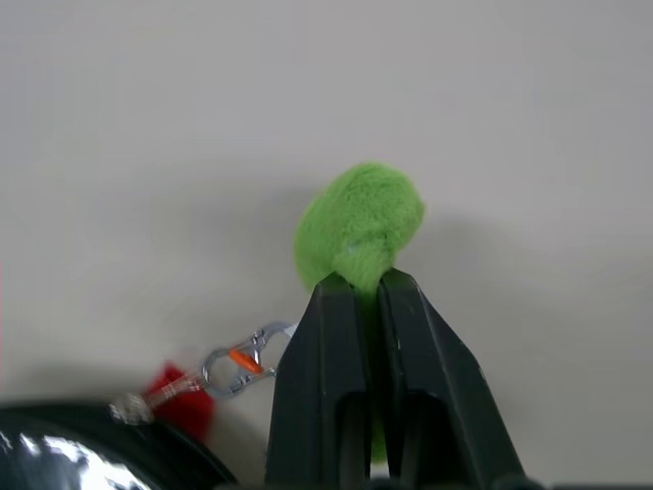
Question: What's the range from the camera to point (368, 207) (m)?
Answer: I'd say 0.093 m.

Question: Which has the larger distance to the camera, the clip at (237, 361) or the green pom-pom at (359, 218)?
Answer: It's the clip.

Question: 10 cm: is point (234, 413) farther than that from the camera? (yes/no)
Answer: yes

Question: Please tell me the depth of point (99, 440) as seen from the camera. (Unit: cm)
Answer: Roughly 13.6 cm.

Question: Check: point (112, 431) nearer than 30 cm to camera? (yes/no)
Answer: yes

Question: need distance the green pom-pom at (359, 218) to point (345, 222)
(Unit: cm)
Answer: They're about 0.3 cm apart.

